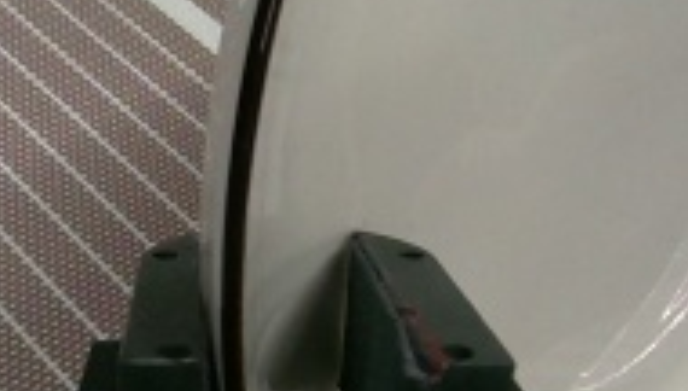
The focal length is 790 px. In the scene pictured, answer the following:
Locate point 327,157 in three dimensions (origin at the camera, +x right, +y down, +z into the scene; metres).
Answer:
(-0.002, -0.004, 0.095)

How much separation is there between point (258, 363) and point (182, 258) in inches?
0.86

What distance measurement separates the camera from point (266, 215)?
0.088m

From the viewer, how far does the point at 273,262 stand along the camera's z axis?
90 mm

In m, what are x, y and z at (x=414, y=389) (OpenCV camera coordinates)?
(0.006, 0.018, 0.076)

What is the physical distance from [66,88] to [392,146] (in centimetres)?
13.5

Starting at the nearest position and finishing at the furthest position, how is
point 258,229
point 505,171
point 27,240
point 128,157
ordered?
point 258,229, point 505,171, point 27,240, point 128,157

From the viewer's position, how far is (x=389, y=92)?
0.101 metres

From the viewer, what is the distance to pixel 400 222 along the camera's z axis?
11.2 cm

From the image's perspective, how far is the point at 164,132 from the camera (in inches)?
8.27

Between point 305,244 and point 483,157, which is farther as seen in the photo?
point 483,157

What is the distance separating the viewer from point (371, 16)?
94mm

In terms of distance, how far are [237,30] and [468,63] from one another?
0.146 ft

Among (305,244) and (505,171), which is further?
(505,171)

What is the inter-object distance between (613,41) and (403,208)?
51 mm

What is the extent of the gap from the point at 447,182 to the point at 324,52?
0.037m

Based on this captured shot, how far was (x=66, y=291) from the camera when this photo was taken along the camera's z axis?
0.171m

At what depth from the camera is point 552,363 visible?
0.167 metres

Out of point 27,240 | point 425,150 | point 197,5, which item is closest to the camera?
point 425,150

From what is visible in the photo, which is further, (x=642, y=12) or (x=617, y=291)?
(x=617, y=291)

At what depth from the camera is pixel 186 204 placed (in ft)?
0.646

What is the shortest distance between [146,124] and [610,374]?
128mm

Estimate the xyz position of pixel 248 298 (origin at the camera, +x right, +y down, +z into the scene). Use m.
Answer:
(-0.011, 0.011, 0.086)
